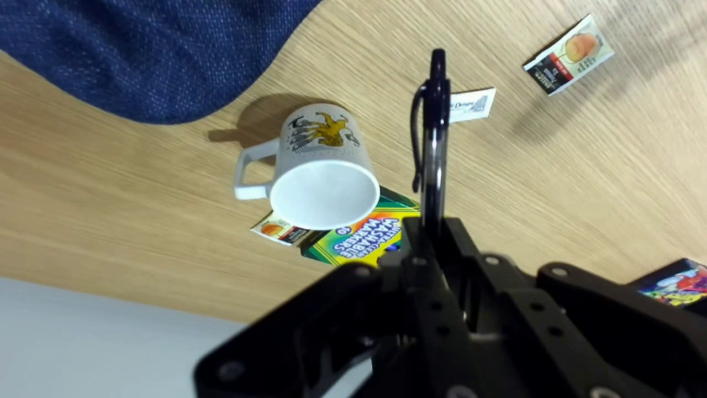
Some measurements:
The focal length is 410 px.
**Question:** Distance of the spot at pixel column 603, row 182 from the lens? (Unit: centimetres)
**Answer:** 52.7

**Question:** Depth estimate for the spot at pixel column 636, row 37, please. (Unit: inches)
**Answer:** 14.1

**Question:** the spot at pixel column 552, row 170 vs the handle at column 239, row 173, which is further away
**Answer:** spot at pixel column 552, row 170

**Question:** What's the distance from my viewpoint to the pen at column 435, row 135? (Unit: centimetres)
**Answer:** 14.8

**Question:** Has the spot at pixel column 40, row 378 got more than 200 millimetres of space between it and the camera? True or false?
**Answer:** True

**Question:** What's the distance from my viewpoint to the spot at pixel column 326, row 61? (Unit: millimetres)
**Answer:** 344

